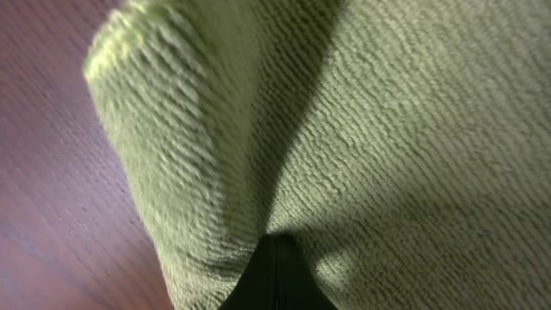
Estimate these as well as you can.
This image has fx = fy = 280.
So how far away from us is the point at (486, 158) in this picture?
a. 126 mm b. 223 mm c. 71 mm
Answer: c.
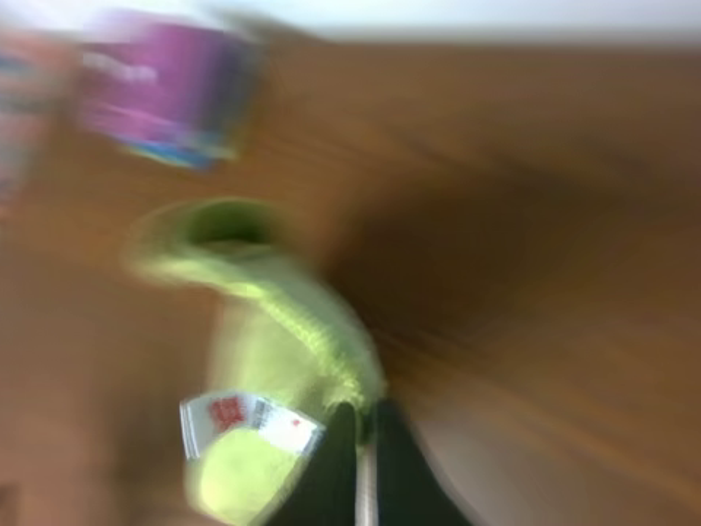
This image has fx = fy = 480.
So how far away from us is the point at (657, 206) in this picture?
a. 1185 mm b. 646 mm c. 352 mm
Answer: c.
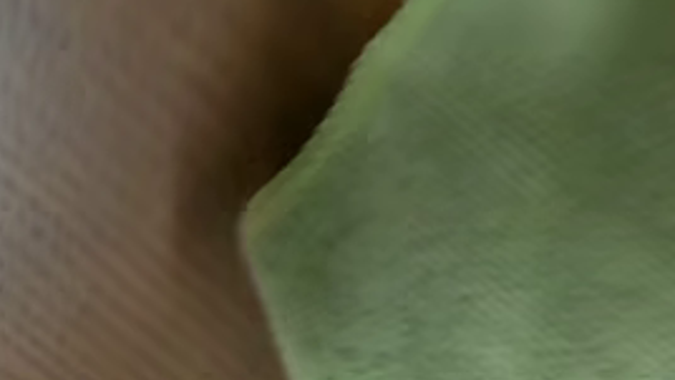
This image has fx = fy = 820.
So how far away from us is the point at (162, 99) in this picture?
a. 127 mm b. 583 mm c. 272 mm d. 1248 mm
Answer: a.
